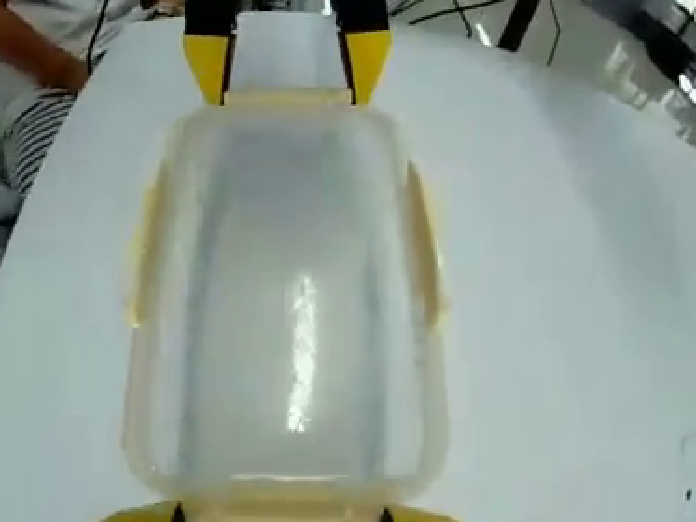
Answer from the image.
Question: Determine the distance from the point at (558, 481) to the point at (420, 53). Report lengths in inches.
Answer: approx. 15.9 inches

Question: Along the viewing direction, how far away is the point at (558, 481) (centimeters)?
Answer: approx. 20.3 centimeters

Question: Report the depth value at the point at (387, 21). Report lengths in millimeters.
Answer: approx. 156 millimeters

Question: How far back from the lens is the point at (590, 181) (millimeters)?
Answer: approx. 336 millimeters

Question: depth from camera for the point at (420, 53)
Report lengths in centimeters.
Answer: approx. 38.2 centimeters

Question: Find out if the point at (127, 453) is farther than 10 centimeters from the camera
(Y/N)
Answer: Y

